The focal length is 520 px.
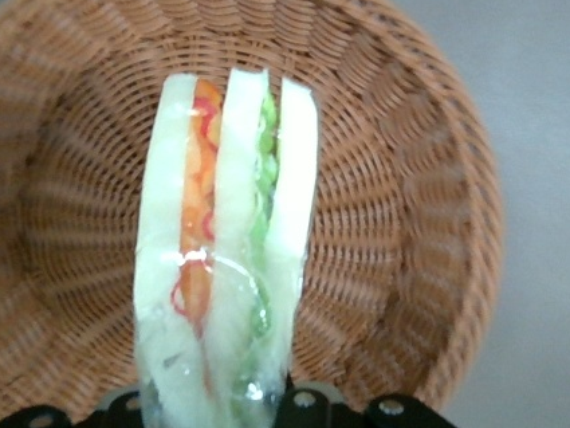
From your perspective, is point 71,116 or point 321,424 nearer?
point 321,424

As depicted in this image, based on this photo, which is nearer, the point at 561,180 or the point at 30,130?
the point at 30,130

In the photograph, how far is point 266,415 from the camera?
11.2 centimetres

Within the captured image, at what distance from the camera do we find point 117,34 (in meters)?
0.265

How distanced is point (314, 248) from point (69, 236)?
0.461ft

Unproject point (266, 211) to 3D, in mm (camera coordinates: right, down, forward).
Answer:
(-4, -1, 116)

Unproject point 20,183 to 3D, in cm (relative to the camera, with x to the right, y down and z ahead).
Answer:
(-14.7, -1.7, 28.9)

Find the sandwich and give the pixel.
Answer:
(223, 263)

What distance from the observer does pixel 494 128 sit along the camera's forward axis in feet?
0.970

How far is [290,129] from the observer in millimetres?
121

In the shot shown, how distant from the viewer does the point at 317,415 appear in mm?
113

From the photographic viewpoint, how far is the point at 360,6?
0.770 feet

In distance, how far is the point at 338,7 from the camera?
0.238 meters

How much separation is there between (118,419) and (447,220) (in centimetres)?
20.1

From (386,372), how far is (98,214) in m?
0.184

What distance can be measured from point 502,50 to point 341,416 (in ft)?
0.793

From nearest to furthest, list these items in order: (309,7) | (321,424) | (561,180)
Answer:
(321,424)
(309,7)
(561,180)

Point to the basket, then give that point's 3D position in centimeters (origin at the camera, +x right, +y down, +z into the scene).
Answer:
[18,195], at (-14.9, -1.1, 29.1)

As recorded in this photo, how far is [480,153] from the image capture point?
0.819 feet
